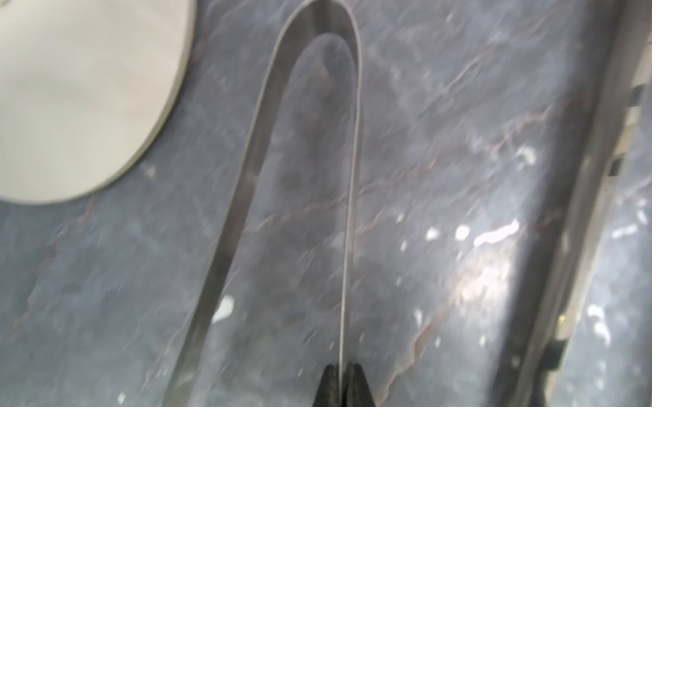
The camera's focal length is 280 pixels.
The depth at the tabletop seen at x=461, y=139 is 0.08 meters.
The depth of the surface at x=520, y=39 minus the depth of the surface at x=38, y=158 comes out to -0.03 meters.
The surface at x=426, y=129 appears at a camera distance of 0.08 meters.
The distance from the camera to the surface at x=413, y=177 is 0.09 meters.
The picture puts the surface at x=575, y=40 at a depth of 0.07 meters.
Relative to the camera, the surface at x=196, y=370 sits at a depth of 0.11 meters.
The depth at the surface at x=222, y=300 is 0.10 meters.
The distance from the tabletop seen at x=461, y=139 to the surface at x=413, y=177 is 0.02 meters.
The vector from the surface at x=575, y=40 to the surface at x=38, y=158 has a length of 0.18 meters.
